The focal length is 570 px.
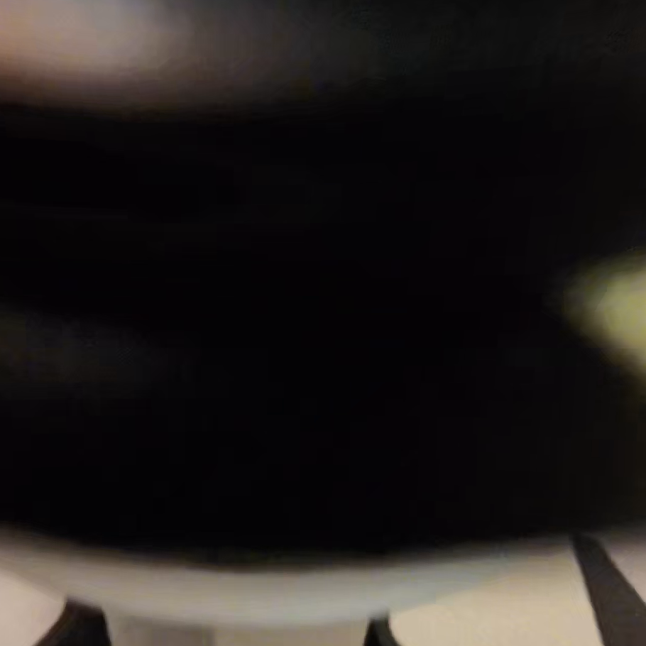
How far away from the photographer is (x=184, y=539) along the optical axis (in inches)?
3.44

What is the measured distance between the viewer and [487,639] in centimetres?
6.8

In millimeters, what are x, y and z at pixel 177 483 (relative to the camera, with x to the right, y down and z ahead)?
(-8, 8, 28)

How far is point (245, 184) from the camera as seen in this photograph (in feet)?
0.093

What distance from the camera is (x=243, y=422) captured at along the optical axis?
2.9cm

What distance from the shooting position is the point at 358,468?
30mm

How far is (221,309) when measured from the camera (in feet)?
0.093

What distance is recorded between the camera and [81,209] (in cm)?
2.7

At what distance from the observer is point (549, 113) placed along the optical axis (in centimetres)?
3.0

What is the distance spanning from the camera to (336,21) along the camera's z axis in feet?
0.092
